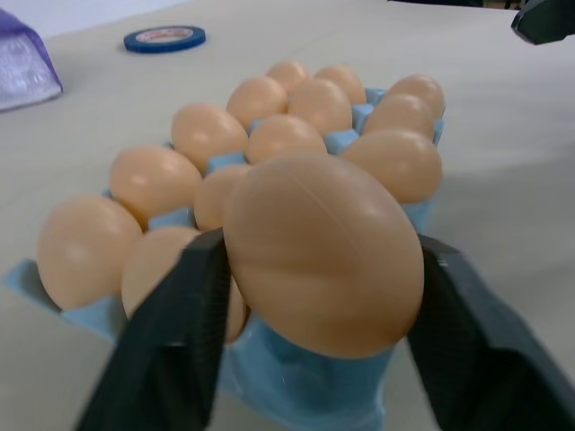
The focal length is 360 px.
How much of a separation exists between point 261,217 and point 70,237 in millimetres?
97

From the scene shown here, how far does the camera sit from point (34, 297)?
0.15 meters

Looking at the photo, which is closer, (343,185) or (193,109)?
(343,185)

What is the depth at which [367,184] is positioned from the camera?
81 mm

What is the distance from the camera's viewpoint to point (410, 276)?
7.5cm

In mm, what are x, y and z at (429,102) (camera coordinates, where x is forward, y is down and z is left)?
(234, -76, -95)

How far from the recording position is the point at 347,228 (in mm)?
74

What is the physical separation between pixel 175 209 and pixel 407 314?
117 millimetres

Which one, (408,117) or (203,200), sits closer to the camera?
(203,200)

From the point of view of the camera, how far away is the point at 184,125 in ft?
0.66

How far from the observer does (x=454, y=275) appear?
0.07 metres

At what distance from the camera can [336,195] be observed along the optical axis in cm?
7.6

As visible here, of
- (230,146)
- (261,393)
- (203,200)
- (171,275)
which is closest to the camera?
(171,275)

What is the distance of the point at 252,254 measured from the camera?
0.08 meters

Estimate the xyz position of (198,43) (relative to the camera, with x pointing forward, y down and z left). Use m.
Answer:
(0.522, -0.257, 0.131)

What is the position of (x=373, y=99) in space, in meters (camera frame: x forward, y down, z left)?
(0.260, -0.087, -0.064)

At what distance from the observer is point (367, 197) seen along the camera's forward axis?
3.05 inches

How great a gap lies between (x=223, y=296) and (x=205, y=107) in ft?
0.49

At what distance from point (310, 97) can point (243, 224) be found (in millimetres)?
163

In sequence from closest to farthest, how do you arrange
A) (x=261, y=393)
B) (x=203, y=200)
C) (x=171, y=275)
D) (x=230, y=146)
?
(x=171, y=275) → (x=261, y=393) → (x=203, y=200) → (x=230, y=146)

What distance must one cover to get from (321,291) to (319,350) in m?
0.02

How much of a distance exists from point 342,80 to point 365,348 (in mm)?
222
